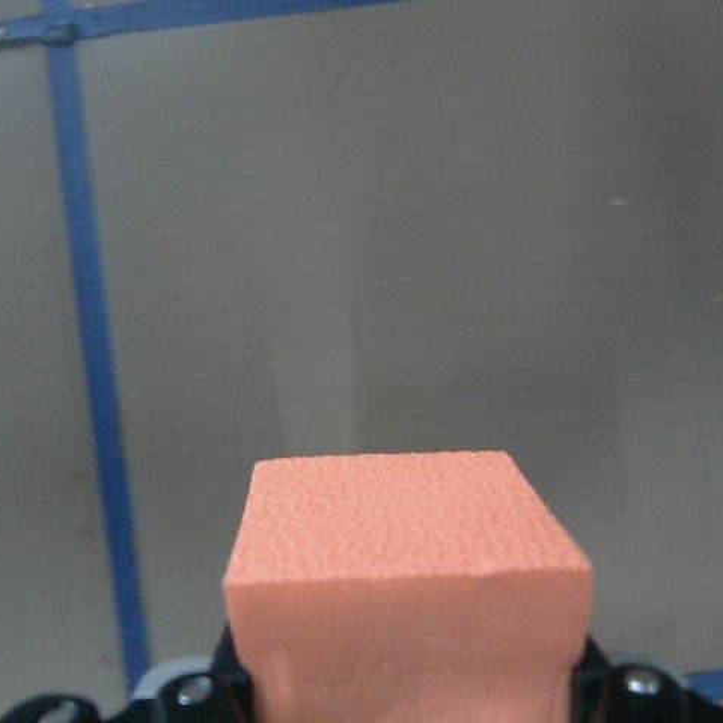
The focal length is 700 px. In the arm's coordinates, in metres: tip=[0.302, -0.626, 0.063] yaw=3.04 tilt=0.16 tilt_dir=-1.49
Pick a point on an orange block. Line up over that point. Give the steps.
Orange block: pixel (407, 588)
Spot straight below the gripper: (393, 613)
Gap right in the picture ≈ 0.001 m
Gap up in the picture ≈ 0.016 m
Picture right, in the arm's axes = (cos(yaw), sin(yaw)) = (cos(3.04), sin(3.04)) = (-0.995, 0.101)
Picture up, in the arm's axes = (-sin(yaw), cos(yaw)) = (-0.101, -0.995)
Move = gap right * picture right + gap up * picture up = 0.001 * (-0.995, 0.101) + 0.016 * (-0.101, -0.995) = (-0.003, -0.016) m
Target = tip + move = (0.302, -0.626) + (-0.003, -0.016) = (0.299, -0.642) m
Length of the move = sqrt((-0.003)^2 + (-0.016)^2) = 0.016 m
Lined up before the move (within 0.02 m)? 0.016 < 0.02, so yes
